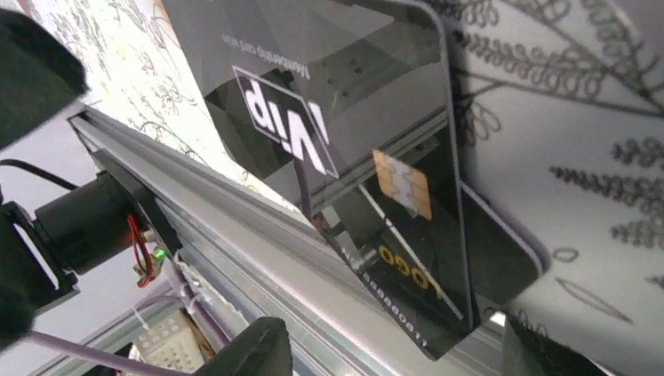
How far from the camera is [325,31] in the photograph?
0.07 m

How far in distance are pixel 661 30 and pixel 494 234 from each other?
3.4 centimetres

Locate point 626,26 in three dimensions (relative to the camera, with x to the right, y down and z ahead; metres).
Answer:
(0.022, -0.012, 0.033)

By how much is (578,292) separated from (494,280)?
0.01 meters

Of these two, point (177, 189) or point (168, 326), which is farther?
point (168, 326)

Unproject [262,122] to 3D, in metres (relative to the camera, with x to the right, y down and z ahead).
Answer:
(-0.014, -0.013, 0.102)

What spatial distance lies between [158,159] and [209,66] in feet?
0.79

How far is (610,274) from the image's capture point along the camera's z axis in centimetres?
4.9

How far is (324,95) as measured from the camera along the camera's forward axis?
75 mm

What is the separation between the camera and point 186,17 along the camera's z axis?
107 mm

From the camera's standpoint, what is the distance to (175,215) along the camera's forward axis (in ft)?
0.99

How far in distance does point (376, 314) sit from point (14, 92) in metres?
0.10

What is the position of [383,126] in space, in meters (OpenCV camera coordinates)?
(0.007, -0.008, 0.066)

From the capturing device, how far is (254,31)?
0.08 meters

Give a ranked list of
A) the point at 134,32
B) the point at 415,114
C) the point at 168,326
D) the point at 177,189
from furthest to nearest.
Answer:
the point at 168,326 > the point at 177,189 > the point at 134,32 > the point at 415,114

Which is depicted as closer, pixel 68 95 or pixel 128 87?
pixel 68 95

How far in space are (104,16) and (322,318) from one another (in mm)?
128

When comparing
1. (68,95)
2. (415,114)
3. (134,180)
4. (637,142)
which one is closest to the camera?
(637,142)

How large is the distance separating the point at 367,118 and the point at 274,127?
3.4 centimetres

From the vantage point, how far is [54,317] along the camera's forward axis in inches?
27.93

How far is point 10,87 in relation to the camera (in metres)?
0.08

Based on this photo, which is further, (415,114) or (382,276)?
(382,276)

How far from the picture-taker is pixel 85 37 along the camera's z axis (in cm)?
23.4
